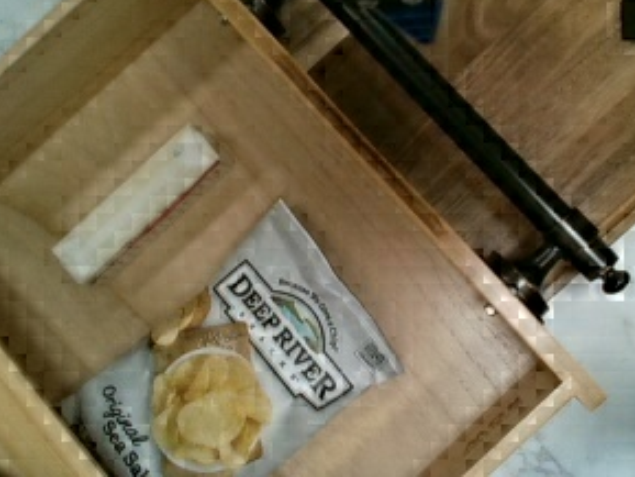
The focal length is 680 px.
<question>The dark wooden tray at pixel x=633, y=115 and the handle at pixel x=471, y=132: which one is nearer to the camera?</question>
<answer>the handle</answer>
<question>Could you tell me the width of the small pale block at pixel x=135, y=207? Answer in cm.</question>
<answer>3.1 centimeters</answer>
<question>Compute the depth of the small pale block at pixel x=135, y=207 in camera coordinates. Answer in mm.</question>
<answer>416 millimeters</answer>
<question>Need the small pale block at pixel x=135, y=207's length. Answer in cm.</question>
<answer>11.8 centimeters</answer>
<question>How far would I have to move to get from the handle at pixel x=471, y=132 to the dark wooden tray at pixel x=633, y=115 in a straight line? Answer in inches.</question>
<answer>5.1 inches</answer>
